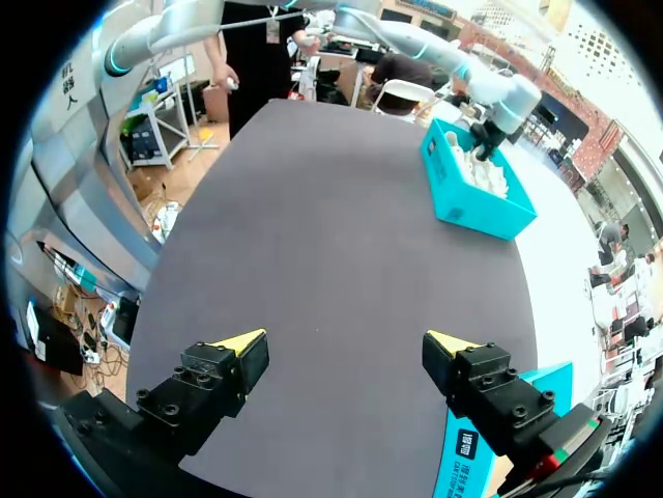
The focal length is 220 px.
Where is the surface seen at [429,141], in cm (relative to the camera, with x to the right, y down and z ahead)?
(27.7, -38.0, 62.5)

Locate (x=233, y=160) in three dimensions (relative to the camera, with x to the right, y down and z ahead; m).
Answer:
(-0.327, -0.272, 0.526)

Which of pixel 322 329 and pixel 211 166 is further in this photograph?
pixel 211 166

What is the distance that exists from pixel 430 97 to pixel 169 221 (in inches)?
79.53

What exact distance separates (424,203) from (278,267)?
407 mm

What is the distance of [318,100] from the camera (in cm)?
187.1

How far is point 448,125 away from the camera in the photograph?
608mm

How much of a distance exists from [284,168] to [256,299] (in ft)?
1.16

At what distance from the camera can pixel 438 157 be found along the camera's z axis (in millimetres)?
553

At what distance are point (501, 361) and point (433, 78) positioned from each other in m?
2.07

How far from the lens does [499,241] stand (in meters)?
0.55

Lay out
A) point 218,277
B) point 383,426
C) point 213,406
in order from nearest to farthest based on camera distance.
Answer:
point 213,406 → point 383,426 → point 218,277

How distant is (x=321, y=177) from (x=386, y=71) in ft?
4.87

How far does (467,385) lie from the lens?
0.06 metres

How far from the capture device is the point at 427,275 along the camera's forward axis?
0.44 meters

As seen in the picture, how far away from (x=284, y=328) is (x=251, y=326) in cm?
5.9

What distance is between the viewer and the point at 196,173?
144.4cm

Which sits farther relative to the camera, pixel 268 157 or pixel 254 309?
pixel 268 157

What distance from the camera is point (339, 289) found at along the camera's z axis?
398 millimetres

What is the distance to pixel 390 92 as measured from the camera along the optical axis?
1.37 m

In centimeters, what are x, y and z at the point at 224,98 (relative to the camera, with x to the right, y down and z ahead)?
(-140.4, -179.4, 171.6)

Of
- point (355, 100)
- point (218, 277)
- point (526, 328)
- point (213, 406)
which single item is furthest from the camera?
point (355, 100)

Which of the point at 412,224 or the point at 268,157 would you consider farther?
the point at 268,157
